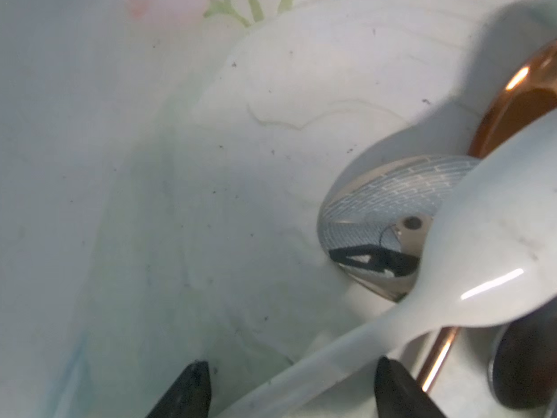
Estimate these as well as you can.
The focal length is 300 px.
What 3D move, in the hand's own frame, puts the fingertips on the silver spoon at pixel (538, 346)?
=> right by 0.071 metres; up by 0.010 metres; back by 0.004 metres
